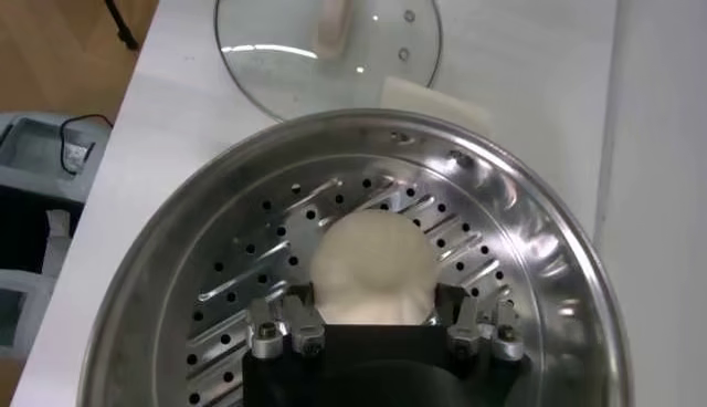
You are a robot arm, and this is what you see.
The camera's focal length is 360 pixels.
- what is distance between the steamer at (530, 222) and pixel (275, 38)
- 37.0 centimetres
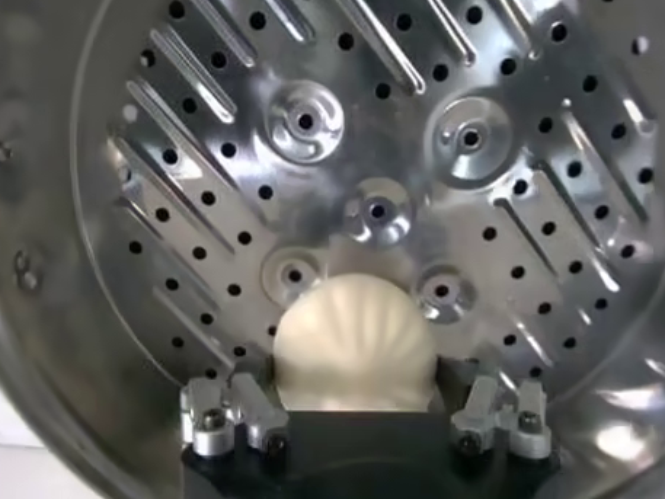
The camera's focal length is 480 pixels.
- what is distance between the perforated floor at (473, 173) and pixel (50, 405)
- 19.8 centimetres
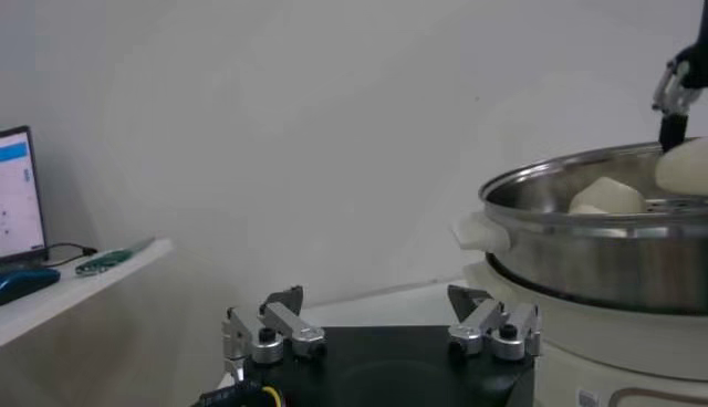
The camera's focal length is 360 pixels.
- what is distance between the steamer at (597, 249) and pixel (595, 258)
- 0.8 centimetres
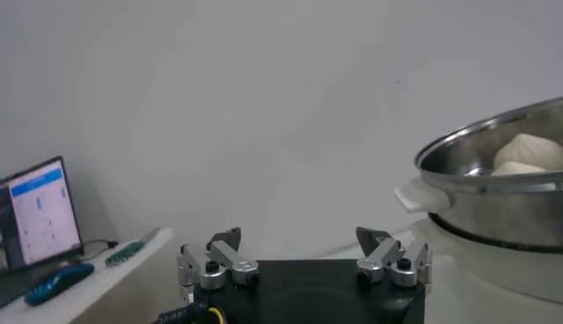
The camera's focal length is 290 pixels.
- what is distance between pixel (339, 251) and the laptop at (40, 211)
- 74.5 centimetres
